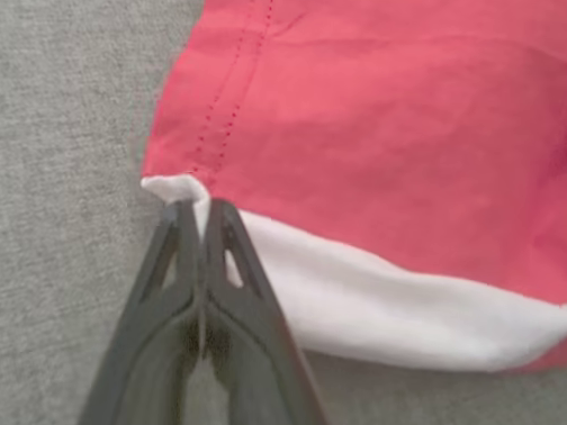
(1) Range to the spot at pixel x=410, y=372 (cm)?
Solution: In camera coordinates, the spot at pixel x=410, y=372 has a depth of 13.2 cm.
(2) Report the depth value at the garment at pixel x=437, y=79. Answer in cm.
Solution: The garment at pixel x=437, y=79 has a depth from the camera of 13.2 cm.
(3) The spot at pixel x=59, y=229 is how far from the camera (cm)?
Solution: From where the picture was taken, the spot at pixel x=59, y=229 is about 11.1 cm away.
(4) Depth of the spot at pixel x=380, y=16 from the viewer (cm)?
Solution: The depth of the spot at pixel x=380, y=16 is 13.9 cm.
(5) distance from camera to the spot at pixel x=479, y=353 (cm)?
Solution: From the viewpoint of this photo, the spot at pixel x=479, y=353 is 12.5 cm away.
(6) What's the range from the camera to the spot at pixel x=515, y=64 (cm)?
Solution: In camera coordinates, the spot at pixel x=515, y=64 has a depth of 14.0 cm.
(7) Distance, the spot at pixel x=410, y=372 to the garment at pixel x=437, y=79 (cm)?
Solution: distance from the spot at pixel x=410, y=372 to the garment at pixel x=437, y=79 is roughly 6.7 cm
